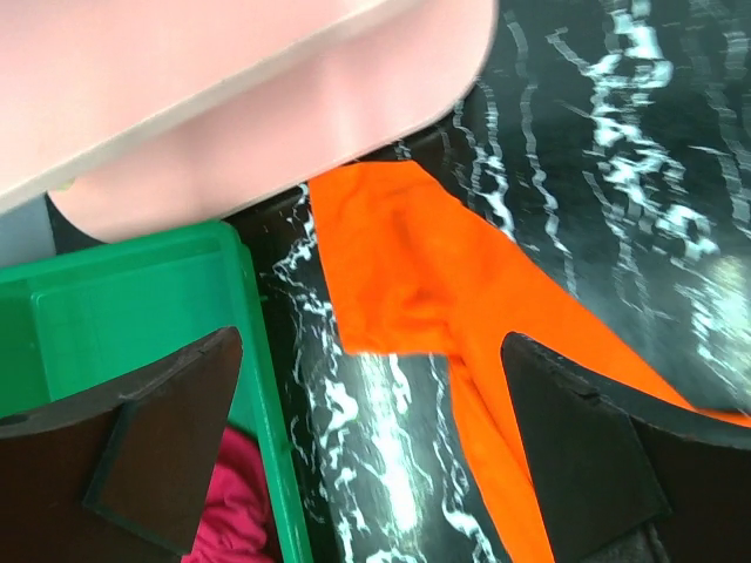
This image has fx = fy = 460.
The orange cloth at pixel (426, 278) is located 0.214 metres from the end effector's fingertips.
